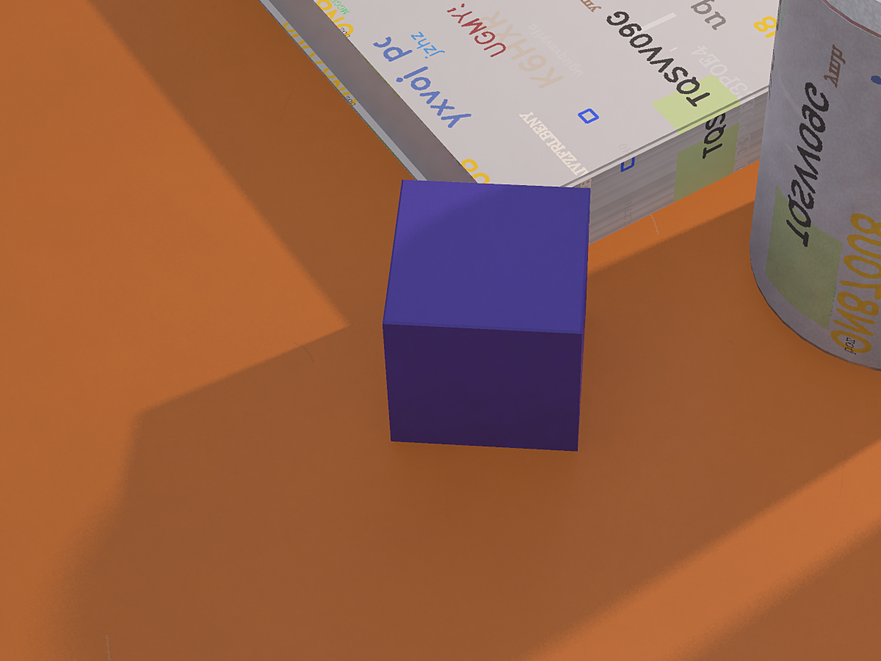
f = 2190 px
Next: the spot at pixel (331, 23) or the block at (487, 314), which is closer to the camera?
The block at (487, 314) is closer.
Let me know the depth of the spot at pixel (400, 341).
48.5 cm, roughly.
So is the spot at pixel (586, 267) further from the camera than 80 cm, would you say?
nope
How far back from the lens is the spot at pixel (204, 627)?
Maybe 48.2 cm.
What's the depth to the spot at pixel (625, 38)?
About 56.3 cm.
